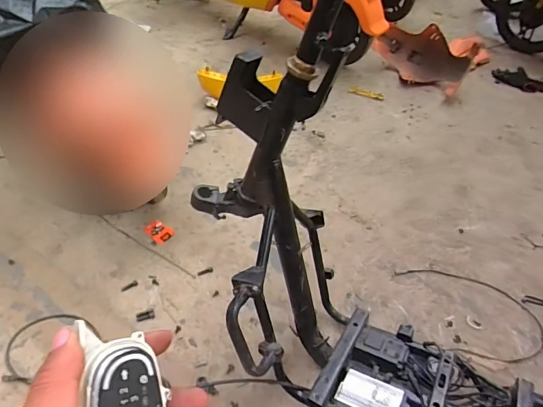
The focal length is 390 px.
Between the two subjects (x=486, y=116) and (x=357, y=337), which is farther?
(x=486, y=116)

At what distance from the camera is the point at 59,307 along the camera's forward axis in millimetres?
852

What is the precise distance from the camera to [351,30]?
163.4 cm

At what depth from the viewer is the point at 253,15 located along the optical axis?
77.41 inches

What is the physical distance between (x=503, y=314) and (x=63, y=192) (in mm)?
1070

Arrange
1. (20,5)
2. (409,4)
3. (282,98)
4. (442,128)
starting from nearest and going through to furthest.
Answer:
(282,98) < (20,5) < (442,128) < (409,4)

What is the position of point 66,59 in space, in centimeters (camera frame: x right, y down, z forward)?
(-40.6, -28.5, 77.3)

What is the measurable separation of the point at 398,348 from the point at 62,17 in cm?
90.8

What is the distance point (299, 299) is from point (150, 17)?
204.6cm

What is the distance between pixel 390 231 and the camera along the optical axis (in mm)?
1089

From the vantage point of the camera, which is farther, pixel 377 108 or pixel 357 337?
pixel 377 108

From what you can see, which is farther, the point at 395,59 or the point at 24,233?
the point at 395,59

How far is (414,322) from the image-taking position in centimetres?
89.5

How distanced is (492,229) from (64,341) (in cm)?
114.6

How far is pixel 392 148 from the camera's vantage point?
1.36 m

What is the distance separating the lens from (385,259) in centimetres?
100.7

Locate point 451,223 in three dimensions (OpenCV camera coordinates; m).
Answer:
(0.513, 0.056, 1.106)

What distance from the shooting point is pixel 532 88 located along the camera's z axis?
1878 millimetres

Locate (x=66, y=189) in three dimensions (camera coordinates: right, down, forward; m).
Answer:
(-0.483, -0.034, 0.921)

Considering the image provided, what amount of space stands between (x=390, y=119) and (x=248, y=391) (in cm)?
111.6

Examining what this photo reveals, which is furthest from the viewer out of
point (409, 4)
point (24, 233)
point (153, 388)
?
point (409, 4)

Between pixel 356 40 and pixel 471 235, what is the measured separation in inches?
38.63

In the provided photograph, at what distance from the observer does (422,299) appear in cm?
93.4
